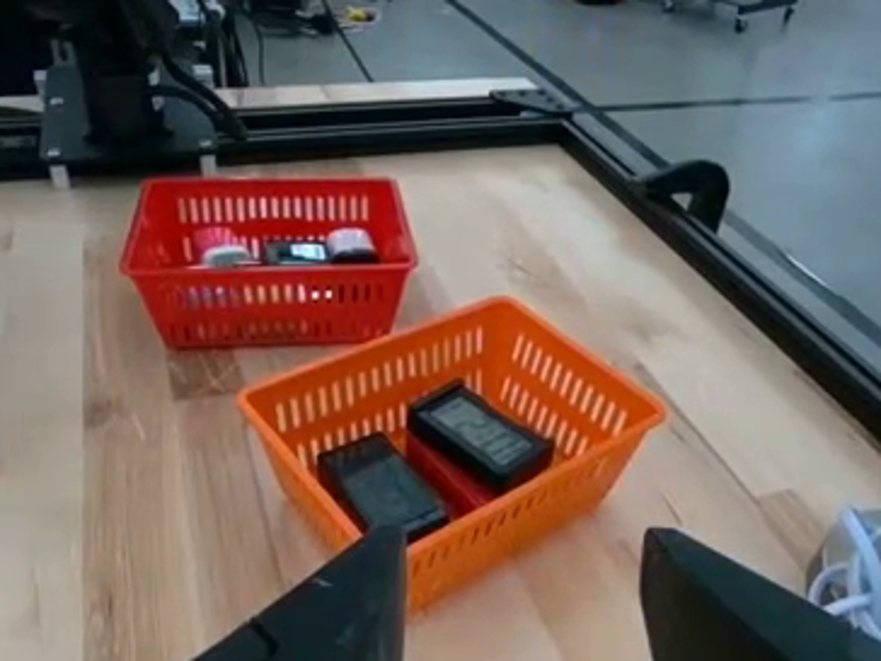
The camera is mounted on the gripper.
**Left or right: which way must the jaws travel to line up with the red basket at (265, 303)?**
To bring the tool in line with the red basket at (265, 303), nudge it left.

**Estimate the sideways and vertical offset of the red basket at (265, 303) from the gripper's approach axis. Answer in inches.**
The in-plane displacement from the gripper axis to the red basket at (265, 303) amounts to 4.4 inches left and 1.3 inches down.

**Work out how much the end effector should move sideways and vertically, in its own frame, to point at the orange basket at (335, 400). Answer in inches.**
The alignment correction needed for the orange basket at (335, 400) in gripper coordinates is 2.5 inches left and 2.4 inches down.

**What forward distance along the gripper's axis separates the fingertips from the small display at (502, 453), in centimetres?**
The forward distance from the fingertips along the gripper's axis to the small display at (502, 453) is 22.8 centimetres.

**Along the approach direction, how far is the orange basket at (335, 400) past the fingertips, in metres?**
The fingertips would come level with the orange basket at (335, 400) after a forward move of 0.247 metres.

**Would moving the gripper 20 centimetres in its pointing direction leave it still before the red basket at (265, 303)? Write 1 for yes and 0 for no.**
1

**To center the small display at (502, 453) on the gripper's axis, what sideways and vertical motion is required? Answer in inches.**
Aligning the claw with the small display at (502, 453) in the tool frame takes 0.4 inches right and 3.1 inches down.

